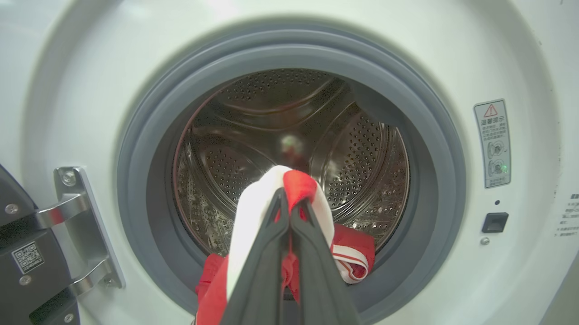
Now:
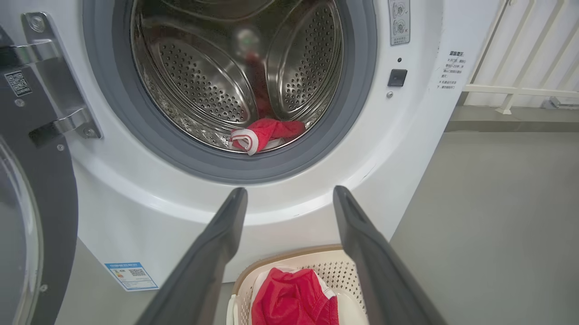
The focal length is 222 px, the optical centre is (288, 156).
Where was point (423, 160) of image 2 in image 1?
[532, 318]
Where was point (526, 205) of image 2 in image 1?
out of view
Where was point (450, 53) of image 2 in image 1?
[571, 196]
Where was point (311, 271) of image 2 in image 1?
out of view
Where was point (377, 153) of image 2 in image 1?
[469, 312]
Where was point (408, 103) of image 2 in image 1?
[512, 251]
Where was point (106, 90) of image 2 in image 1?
[133, 240]
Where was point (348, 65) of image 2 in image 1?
[425, 206]
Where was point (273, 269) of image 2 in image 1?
out of view
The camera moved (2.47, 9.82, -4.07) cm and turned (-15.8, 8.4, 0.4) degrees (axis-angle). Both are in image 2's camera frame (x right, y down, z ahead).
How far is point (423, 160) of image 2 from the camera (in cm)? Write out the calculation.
Same point in image 1: (532, 318)
Lens distortion: too large to triangulate
Depth by eye: about 33.3 cm
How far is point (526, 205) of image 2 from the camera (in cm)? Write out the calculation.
Same point in image 1: out of view, so can't triangulate
Depth by eye: about 68.0 cm
